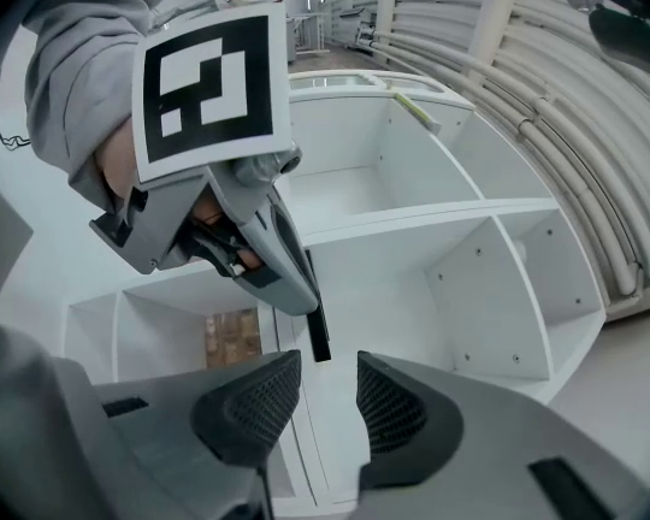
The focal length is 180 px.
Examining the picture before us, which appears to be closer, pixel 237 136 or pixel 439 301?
pixel 237 136

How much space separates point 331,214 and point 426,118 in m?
0.340

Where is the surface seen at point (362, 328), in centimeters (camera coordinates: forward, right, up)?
(38.4, 8.4, -15.1)

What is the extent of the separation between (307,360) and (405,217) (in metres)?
0.193

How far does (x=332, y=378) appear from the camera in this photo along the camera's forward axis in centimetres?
34.4

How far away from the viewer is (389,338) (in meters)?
0.370

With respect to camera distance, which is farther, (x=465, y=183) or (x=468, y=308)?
(x=468, y=308)

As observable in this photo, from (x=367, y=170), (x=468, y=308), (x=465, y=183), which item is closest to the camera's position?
(x=465, y=183)

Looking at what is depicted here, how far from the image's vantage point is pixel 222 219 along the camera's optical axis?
104mm

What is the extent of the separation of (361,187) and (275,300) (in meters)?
0.518

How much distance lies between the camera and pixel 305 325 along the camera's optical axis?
16.5 cm

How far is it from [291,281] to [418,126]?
1.408 feet

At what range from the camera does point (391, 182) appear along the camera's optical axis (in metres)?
0.502

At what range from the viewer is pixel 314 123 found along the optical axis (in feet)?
1.398

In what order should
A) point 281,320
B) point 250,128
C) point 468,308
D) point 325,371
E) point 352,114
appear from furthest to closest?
point 352,114 > point 325,371 > point 468,308 > point 281,320 > point 250,128

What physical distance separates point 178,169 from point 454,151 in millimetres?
807

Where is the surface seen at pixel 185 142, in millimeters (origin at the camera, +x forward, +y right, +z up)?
(65, -66, 55)

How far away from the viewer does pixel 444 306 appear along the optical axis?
0.360m

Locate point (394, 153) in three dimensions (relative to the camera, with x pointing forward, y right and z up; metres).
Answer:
(0.447, 0.193, 0.300)

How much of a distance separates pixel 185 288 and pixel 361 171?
23.45 inches

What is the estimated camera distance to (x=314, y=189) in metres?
0.559

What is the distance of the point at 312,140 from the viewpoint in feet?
1.555

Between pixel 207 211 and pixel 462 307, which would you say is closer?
pixel 207 211
